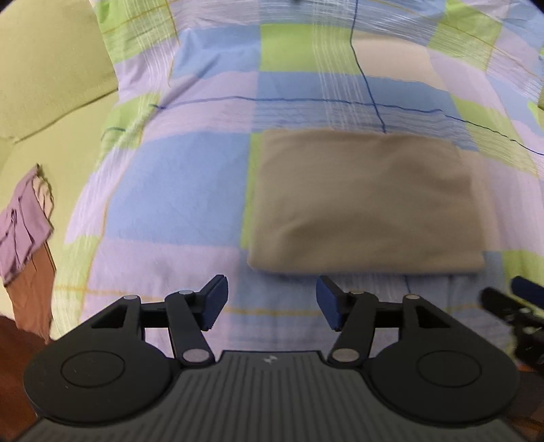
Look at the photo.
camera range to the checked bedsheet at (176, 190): 23 cm
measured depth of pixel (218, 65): 33 cm
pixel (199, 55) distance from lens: 34 cm
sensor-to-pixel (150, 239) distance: 21 cm
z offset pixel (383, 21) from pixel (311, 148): 8 cm
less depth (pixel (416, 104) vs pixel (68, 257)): pixel (68, 257)
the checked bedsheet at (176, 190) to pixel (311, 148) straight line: 14 cm
